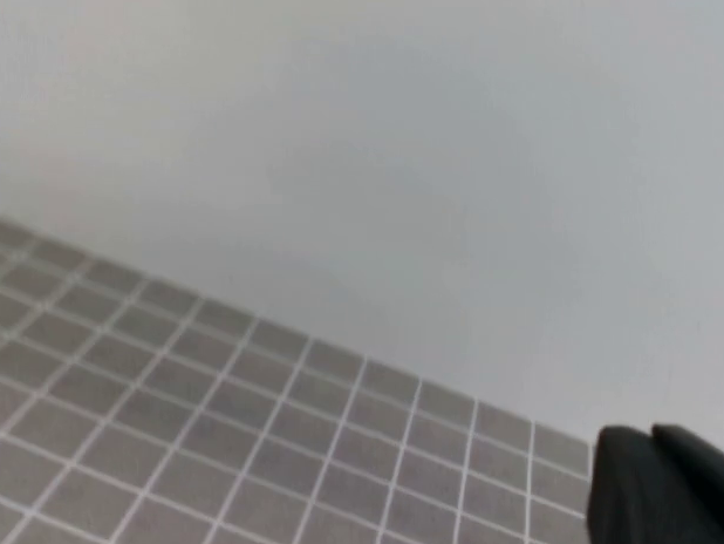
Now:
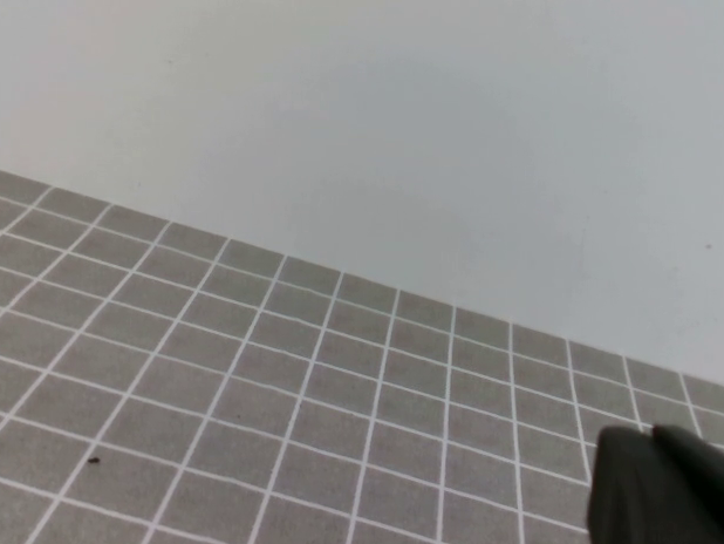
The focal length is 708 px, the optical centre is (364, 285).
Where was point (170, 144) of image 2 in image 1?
[250, 250]
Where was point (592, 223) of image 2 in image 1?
[673, 355]
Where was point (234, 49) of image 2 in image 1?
[319, 169]
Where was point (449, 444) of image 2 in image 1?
out of view
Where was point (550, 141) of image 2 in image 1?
[633, 274]
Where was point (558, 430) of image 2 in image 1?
out of view
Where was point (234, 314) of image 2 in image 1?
[304, 428]
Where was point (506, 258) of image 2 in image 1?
[581, 380]
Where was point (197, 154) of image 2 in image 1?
[275, 260]
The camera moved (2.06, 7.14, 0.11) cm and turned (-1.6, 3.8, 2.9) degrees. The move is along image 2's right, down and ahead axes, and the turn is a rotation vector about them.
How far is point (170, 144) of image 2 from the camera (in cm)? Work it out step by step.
Match in image 1: (250, 250)
Lens distortion: small
With the camera's turn undone = (250, 250) rotated by (1.6, -3.8, -2.9) degrees = (199, 237)
Disparity in y = 237 - 144 = 93 px
Pixels from centre = 237 - 285 = -48 px
Depth = (focal length * move down - pixels from centre * move ahead) / disparity = (708 * 7.14 - (-48) * 0.11) / 93 = (5055.12 - (-5.28)) / 93 = 5060.4 / 93 = 54.4 cm
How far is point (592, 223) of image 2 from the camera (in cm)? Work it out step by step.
Match in image 1: (673, 355)
Lens distortion: small
With the camera's turn undone = (673, 355) rotated by (1.6, -3.8, -2.9) degrees = (621, 319)
Disparity in y = 319 - 223 = 96 px
Pixels from centre = 319 - 285 = 34 px
Depth = (focal length * move down - pixels from centre * move ahead) / disparity = (708 * 7.14 - 34 * 0.11) / 96 = (5055.12 - 3.74) / 96 = 5051.38 / 96 = 52.6 cm
